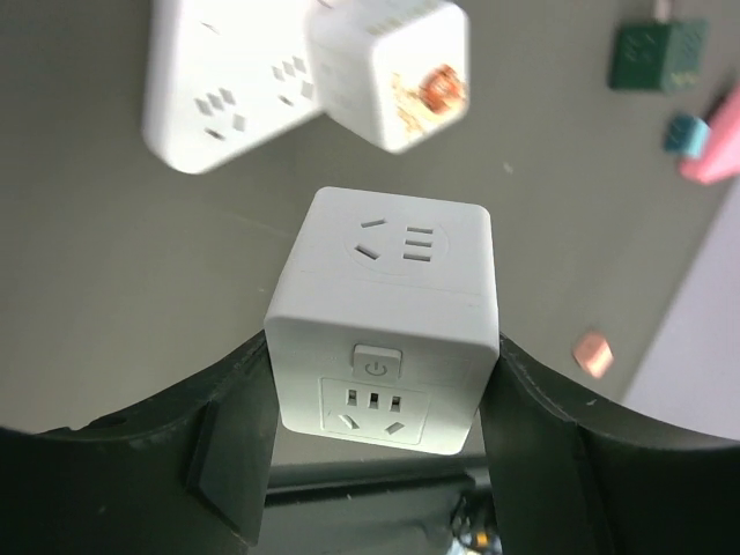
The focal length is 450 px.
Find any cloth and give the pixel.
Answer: No cloth in this image.
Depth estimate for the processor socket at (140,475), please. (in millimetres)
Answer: Not in frame.
how far away is the white cube socket at (389,313) from the camera in this shot
(in millimetres)
Answer: 111
